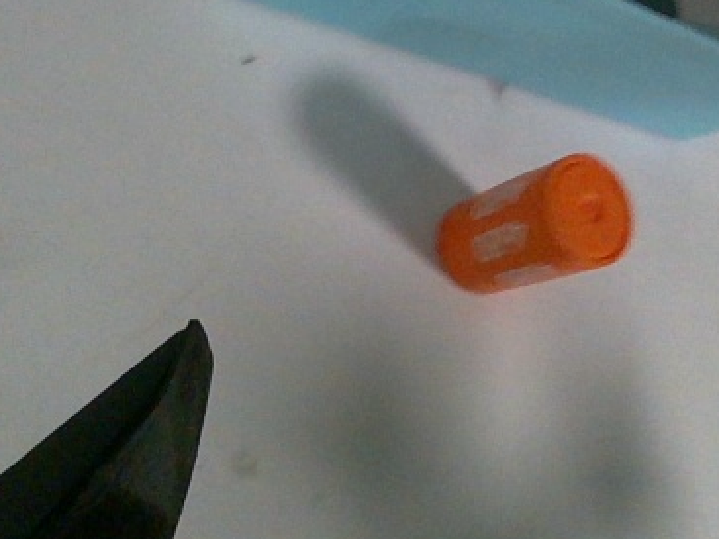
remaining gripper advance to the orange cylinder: 165 mm.
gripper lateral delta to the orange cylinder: Right: 34 mm.
